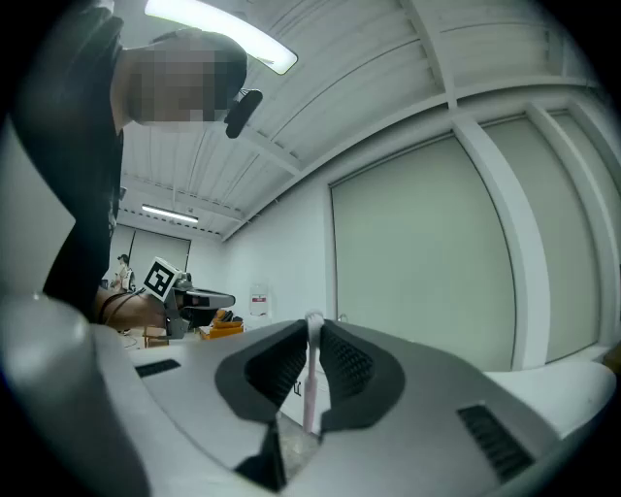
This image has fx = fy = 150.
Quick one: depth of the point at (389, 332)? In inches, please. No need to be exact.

41

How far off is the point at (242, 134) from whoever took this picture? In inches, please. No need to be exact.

47

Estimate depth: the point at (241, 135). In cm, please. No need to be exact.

118

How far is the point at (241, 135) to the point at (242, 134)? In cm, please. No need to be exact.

2

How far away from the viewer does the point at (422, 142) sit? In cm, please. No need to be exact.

108

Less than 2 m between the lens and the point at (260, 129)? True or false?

true

